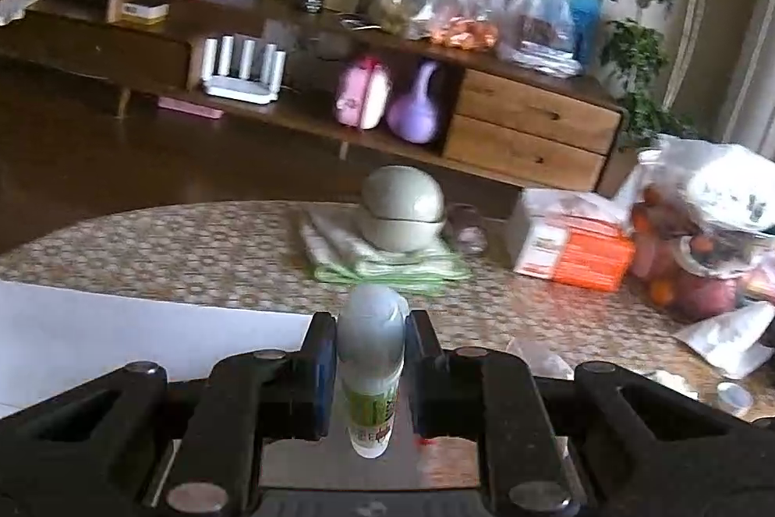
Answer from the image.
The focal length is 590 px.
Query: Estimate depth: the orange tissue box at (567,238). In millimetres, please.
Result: Roughly 620 mm.
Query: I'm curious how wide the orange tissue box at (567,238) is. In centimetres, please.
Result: Roughly 10.5 cm.
